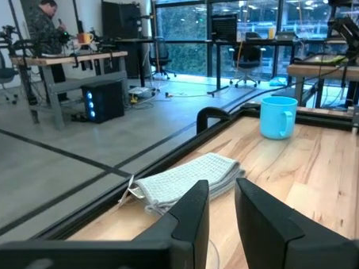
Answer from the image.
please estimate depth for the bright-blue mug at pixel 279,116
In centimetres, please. 59.6 centimetres
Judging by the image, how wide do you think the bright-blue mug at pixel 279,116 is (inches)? 3.2 inches
